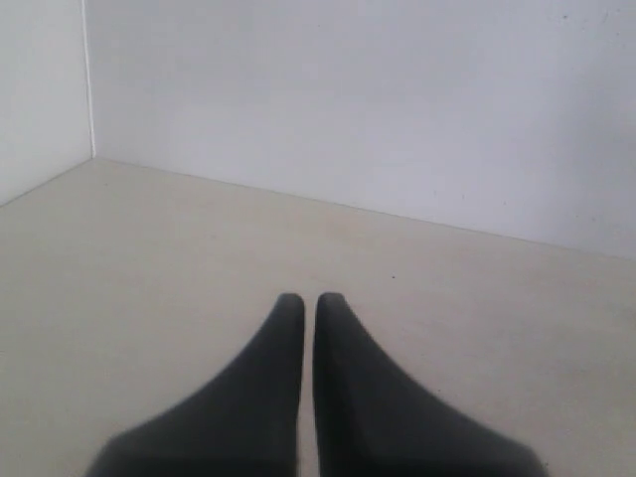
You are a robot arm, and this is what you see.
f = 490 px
- camera distance point (168,38) minus point (22,453): 32.5 cm
- depth diff point (229,268) - point (493,409): 13.5 cm
- point (240,403) or point (203,78) nearer camera: point (240,403)
